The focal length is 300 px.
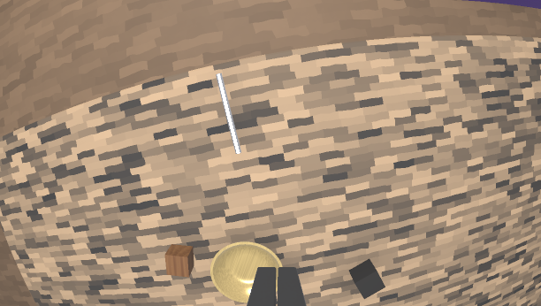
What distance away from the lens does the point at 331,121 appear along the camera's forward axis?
308 millimetres

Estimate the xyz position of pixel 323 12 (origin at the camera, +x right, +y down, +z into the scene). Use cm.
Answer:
(16.8, -45.0, 88.0)

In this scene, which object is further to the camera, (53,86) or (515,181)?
(53,86)

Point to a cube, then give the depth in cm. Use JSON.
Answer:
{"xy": [179, 260], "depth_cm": 30.4}

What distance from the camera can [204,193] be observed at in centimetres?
31.9

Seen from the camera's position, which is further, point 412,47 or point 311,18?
point 311,18

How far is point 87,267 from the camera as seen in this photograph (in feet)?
1.10

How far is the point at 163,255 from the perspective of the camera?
332 millimetres

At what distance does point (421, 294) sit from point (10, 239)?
0.62 metres

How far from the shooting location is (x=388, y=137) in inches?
12.22

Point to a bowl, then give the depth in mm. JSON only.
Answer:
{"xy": [240, 268], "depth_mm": 330}

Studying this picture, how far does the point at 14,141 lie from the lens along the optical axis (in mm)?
307

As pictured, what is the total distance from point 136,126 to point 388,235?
12.43 inches

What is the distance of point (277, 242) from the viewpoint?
32.9 centimetres

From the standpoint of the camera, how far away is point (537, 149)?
1.027ft

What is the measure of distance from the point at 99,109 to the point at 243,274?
0.837ft

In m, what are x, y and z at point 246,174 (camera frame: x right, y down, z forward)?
(-0.026, 0.023, 0.316)

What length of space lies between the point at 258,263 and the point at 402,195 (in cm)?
18.5
